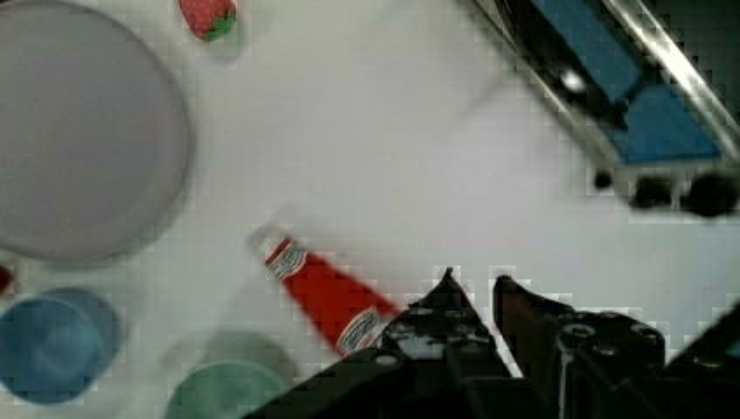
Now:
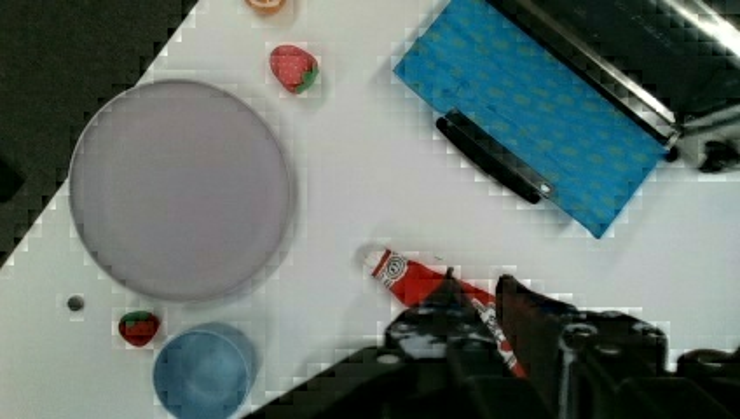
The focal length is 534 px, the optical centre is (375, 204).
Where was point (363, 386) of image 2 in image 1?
on the gripper
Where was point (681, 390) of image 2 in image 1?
on the gripper
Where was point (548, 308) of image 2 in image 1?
on the gripper
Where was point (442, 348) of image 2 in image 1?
on the gripper
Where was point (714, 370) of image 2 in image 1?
on the gripper
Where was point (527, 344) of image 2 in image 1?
on the gripper
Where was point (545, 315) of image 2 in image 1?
on the gripper
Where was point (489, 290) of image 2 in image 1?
hidden
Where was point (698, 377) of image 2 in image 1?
on the gripper
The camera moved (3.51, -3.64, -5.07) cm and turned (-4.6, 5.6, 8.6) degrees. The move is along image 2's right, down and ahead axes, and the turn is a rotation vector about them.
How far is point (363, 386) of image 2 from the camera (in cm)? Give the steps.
Match in image 1: it moves with the camera, so can't triangulate
Depth by eye ~ 9.4 cm
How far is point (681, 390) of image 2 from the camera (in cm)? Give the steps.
Match in image 1: it moves with the camera, so can't triangulate
Depth by eye ~ 8.7 cm
